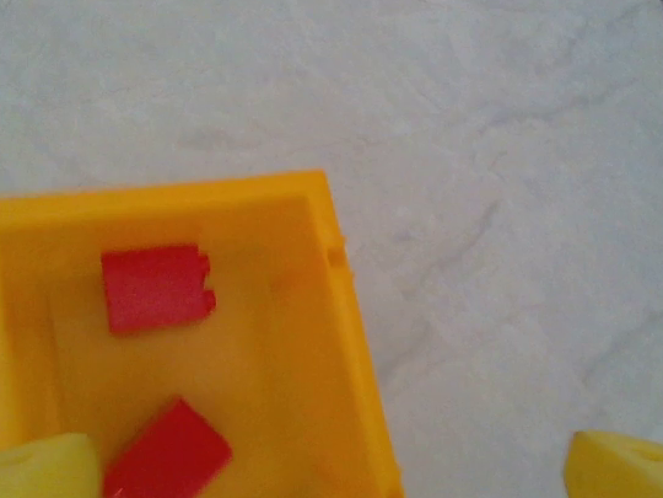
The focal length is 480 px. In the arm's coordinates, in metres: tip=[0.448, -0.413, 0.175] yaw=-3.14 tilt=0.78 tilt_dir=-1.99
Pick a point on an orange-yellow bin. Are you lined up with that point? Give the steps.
Orange-yellow bin: pixel (276, 369)
Spot straight below the gripper: (212, 421)
Offset right in the picture ≈ 0.030 m
Offset up in the picture ≈ 0.025 m
Picture right, in the arm's axes = (cos(yaw), sin(yaw)) = (cos(-3.14), sin(-3.14)) = (-1.000, -0.002)
Picture up, in the arm's axes = (-sin(yaw), cos(yaw)) = (0.002, -1.000)
Move = offset right · picture right + offset up · picture up = 0.030 · (-1.000, -0.002) + 0.025 · (0.002, -1.000) = (-0.030, -0.025) m
New position = tip + move = (0.448, -0.413) + (-0.030, -0.025) = (0.418, -0.438) m
Distance to move = √((-0.030)² + (-0.025)²) = 0.039 m
Lined up (within 0.02 m)? 0.039 ≥ 0.02, so no
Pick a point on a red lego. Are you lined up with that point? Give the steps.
Red lego: pixel (178, 455)
Spot straight below the gripper: (212, 421)
Offset right in the picture ≈ -0.017 m
Offset up in the picture ≈ -0.010 m
Picture right, in the arm's axes = (cos(yaw), sin(yaw)) = (cos(-3.14), sin(-3.14)) = (-1.000, -0.002)
Picture up, in the arm's axes = (-sin(yaw), cos(yaw)) = (0.002, -1.000)
Move = offset right · picture right + offset up · picture up = -0.017 · (-1.000, -0.002) + (-0.010) · (0.002, -1.000) = (0.017, 0.010) m
New position = tip + move = (0.448, -0.413) + (0.017, 0.010) = (0.465, -0.403) m
Distance to move = √(0.017² + 0.010²) = 0.01972 m
Lined up (within 0.02 m)? 0.01972 < 0.02, so yes
